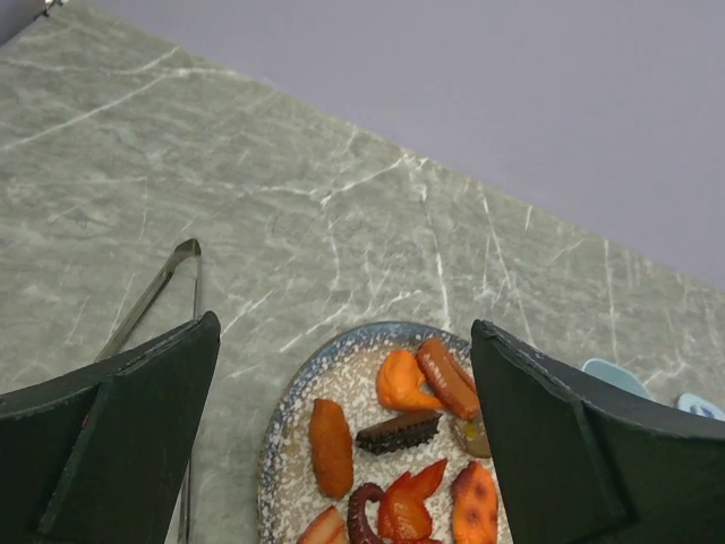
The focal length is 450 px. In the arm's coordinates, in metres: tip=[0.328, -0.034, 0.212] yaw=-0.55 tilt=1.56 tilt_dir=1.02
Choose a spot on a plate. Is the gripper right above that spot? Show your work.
Plate: pixel (341, 373)
Spot straight below the gripper: (224, 472)
Gap right in the picture: about 0.074 m
Gap up in the picture: about 0.082 m
Picture right, in the arm's axes = (cos(yaw), sin(yaw)) = (cos(-0.55), sin(-0.55)) = (0.853, -0.523)
Picture up, in the arm's axes = (-sin(yaw), cos(yaw)) = (0.523, 0.853)
Move = gap right * picture right + gap up * picture up = 0.074 * (0.853, -0.523) + 0.082 * (0.523, 0.853) = (0.106, 0.031) m
New position = tip + move = (0.328, -0.034) + (0.106, 0.031) = (0.434, -0.003) m
Length of the move = sqrt(0.106^2 + 0.031^2) = 0.110 m
Lined up (within 0.02 m)? 0.110 >= 0.02, so no
